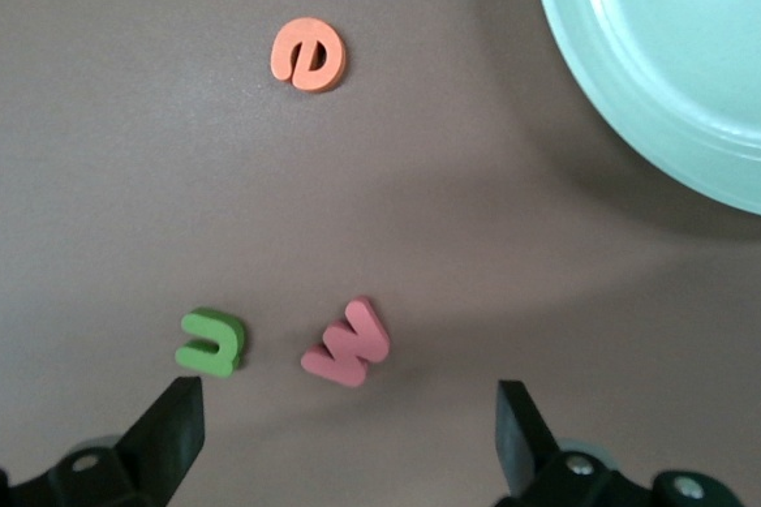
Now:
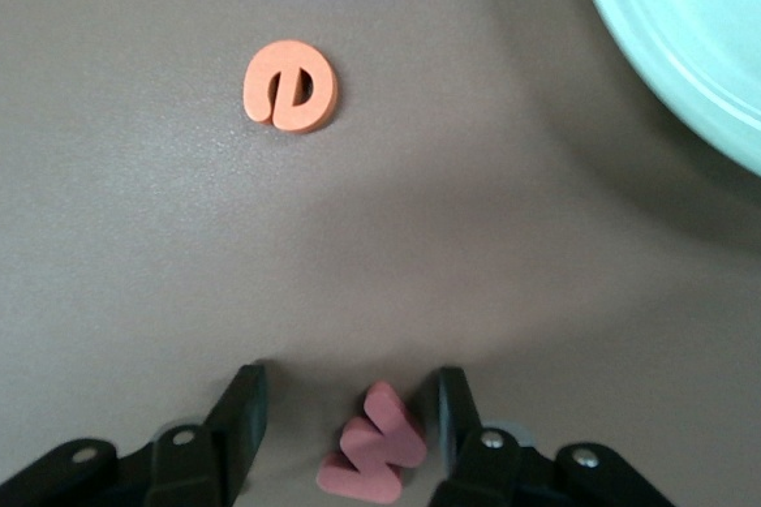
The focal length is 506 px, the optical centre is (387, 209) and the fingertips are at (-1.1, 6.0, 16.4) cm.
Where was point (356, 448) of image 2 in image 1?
[334, 343]
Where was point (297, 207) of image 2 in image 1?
[305, 151]
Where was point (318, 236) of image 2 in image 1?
[319, 175]
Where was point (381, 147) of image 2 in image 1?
[375, 111]
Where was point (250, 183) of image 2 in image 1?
[270, 128]
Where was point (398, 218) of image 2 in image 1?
[383, 168]
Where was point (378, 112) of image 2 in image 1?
[376, 82]
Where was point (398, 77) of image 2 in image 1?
[394, 56]
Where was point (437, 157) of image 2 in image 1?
[419, 123]
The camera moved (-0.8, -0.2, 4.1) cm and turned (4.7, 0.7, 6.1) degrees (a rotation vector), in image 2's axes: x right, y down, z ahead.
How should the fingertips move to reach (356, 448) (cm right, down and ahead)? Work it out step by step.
In image 1: (334, 343)
Lens distortion: small
Without the rotation = (334, 343) rotated by (-4.7, -0.7, -6.1) degrees = (343, 394)
Shift in y = 394 - 448 = -54 px
Pixels from centre = 394 - 209 = 185 px
Depth = (focal length * move down - pixels from centre * move ahead) / shift = (506 * (-0.2) - 185 * 4.1) / (-54) = (-101.2 - 758.5) / (-54) = -859.7 / (-54) = 15.9 cm
Right of the camera = (x - centre x) * depth / focal length = (356 - 387) * 15.9 / 506 = -1.0 cm
Down from the camera = (y - centre y) * depth / focal length = (448 - 209) * 15.9 / 506 = 7.5 cm
From the fingertips = (right, down, depth) - fingertips = (-1.0, 7.5, 15.9) - (-1.1, 6.0, 16.4) = (0.1, 1.5, -0.5) cm
Between the fingers? maybe
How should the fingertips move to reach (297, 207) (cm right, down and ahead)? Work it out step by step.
In image 1: (305, 151)
Lens distortion: small
Without the rotation = (305, 151) rotated by (-4.7, -0.7, -6.1) degrees = (296, 202)
Shift in y = 202 - 207 = -5 px, too small to triangulate
Estimated depth ≈ 15.2 cm
Right of the camera = (x - centre x) * depth / focal length = (297 - 387) * 15.2 / 506 = -2.7 cm
Down from the camera = (y - centre y) * depth / focal length = (207 - 209) * 15.2 / 506 = -0.1 cm
From the fingertips = (right, down, depth) - fingertips = (-2.7, -0.1, 15.2) - (-1.1, 6.0, 16.4) = (-1.6, -6.1, -1.2) cm
Between the fingers? no
